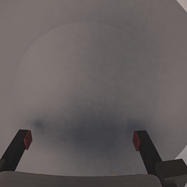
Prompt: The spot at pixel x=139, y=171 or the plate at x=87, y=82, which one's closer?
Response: the plate at x=87, y=82

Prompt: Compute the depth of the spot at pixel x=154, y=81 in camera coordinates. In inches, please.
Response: 6.2 inches

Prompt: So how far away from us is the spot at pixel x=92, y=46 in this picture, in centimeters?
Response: 14.7 centimeters

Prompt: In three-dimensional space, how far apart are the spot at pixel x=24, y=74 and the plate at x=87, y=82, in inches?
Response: 2.4 inches

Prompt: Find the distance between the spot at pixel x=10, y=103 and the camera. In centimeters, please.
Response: 16.2 centimeters

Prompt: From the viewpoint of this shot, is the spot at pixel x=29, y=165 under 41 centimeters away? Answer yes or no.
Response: yes

